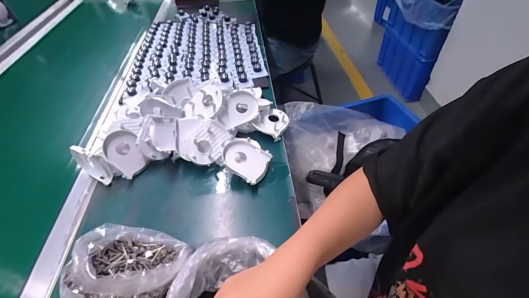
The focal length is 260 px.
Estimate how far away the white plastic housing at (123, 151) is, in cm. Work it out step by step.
Opposite edges: (107, 135), (142, 169)
Actual span: about 8.9 cm
Apparent span = sqrt((142 - 107)^2 + (169 - 135)^2) = 49 px
Distance from the camera = focal length * actual span / apparent span = 260 * 8.9 / 49 = 47.2 cm
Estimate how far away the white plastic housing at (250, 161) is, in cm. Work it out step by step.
Opposite edges: (225, 145), (266, 173)
Actual span: about 8.8 cm
Apparent span = sqrt((266 - 225)^2 + (173 - 145)^2) = 50 px
Distance from the camera = focal length * actual span / apparent span = 260 * 8.8 / 50 = 45.8 cm
